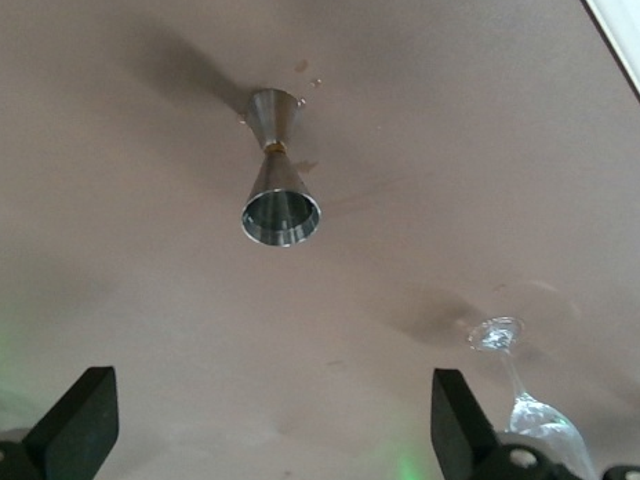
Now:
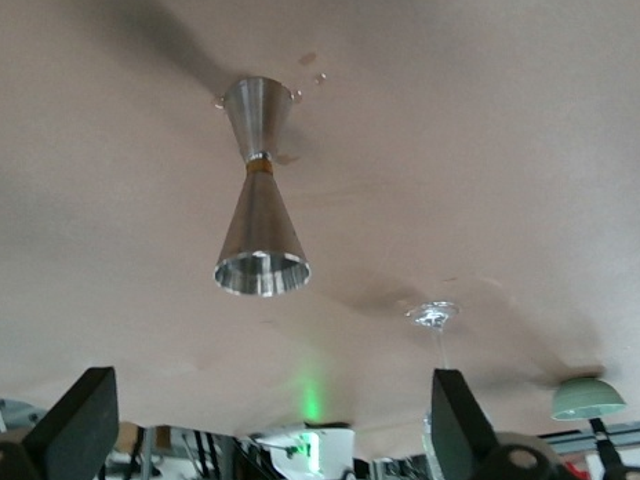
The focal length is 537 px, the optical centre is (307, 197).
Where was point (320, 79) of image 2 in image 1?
[317, 83]
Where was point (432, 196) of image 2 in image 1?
[447, 187]
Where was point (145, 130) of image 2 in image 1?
[189, 154]
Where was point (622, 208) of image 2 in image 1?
[639, 176]
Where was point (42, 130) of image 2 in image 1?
[111, 166]
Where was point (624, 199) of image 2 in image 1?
[635, 165]
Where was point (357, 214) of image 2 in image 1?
[385, 217]
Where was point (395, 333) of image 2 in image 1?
[466, 366]
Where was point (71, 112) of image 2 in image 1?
[131, 145]
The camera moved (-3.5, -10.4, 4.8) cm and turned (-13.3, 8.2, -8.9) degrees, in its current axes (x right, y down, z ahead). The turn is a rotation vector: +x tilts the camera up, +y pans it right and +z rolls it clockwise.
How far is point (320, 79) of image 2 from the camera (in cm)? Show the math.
Match in image 1: (317, 83)
Lens distortion: small
With the camera's turn undone = (317, 83) rotated by (13.3, -8.2, 8.9) degrees = (267, -60)
Shift in y = -60 − 79 = -139 px
Pixels from centre = -60 − 197 = -257 px
Depth = (focal length × move down − pixels from centre × move ahead) / shift = (537 × (-10.4) − (-257) × 4.8) / (-139) = (-5584.8 − (-1233.6)) / (-139) = -4351.2 / (-139) = 31.3 cm
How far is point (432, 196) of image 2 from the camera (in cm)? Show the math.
Match in image 1: (447, 187)
Lens distortion: small
With the camera's turn undone = (447, 187) rotated by (13.3, -8.2, 8.9) degrees = (380, 78)
Shift in y = 78 − 196 = -118 px
Pixels from centre = 78 − 197 = -119 px
Depth = (focal length × move down − pixels from centre × move ahead) / shift = (537 × (-10.4) − (-119) × 4.8) / (-118) = (-5584.8 − (-571.2)) / (-118) = -5013.6 / (-118) = 42.5 cm
